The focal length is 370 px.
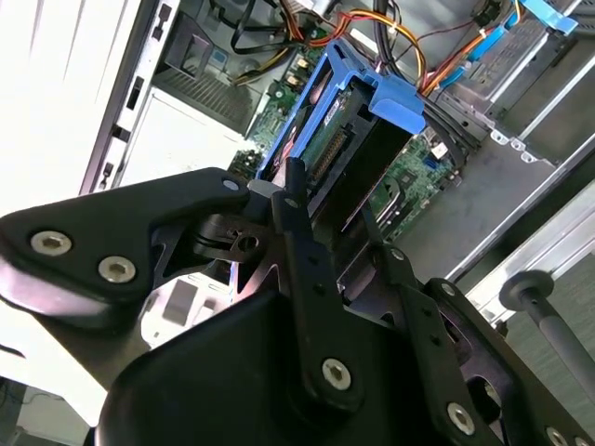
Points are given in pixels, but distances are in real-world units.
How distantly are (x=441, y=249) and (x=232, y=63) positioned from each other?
0.315 metres

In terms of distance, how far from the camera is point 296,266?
8.6 cm

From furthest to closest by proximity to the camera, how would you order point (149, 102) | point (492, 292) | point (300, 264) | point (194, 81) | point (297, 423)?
point (492, 292) > point (194, 81) > point (149, 102) > point (300, 264) > point (297, 423)

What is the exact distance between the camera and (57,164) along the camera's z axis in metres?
0.485

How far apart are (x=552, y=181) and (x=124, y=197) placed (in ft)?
1.098

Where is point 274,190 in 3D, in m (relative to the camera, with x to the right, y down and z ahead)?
(-0.008, -0.011, 0.130)

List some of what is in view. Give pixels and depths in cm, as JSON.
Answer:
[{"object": "disk", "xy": [349, 139], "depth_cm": 13.3}]

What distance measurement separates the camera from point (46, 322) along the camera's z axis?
6.5cm

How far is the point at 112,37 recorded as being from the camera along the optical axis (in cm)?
25.3

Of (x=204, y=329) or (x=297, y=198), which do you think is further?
(x=297, y=198)

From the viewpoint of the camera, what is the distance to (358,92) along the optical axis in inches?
5.16

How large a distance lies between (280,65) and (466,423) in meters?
0.386

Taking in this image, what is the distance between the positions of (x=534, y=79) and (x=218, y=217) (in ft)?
1.474

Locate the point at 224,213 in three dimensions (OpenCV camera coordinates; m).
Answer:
(-0.021, -0.002, 0.109)

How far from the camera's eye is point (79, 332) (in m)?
0.067

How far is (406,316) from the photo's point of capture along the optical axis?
9.0 cm

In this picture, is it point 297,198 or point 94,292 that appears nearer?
point 94,292

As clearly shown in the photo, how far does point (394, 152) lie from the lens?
0.434ft
